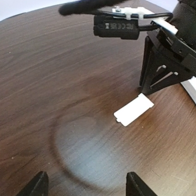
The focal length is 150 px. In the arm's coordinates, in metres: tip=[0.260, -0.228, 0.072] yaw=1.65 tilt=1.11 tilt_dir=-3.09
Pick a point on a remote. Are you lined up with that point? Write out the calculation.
Remote: at (133, 109)
Going straight down, the gripper lands at: (83, 189)
Offset right in the image ≈ 0.069 m
Offset up in the image ≈ 0.105 m
Image right, in the arm's axes = (cos(yaw), sin(yaw)) = (cos(1.65), sin(1.65)) = (-0.079, 0.997)
Image up, in the arm's axes = (-sin(yaw), cos(yaw)) = (-0.997, -0.079)
Move = offset right × image right + offset up × image up = 0.069 × (-0.079, 0.997) + 0.105 × (-0.997, -0.079) = (-0.110, 0.060) m
Goal = tip + move = (0.260, -0.228) + (-0.110, 0.060) = (0.150, -0.168) m
Distance to move = √((-0.110)² + 0.060²) = 0.125 m
Lined up (within 0.02 m)? 0.125 ≥ 0.02, so no
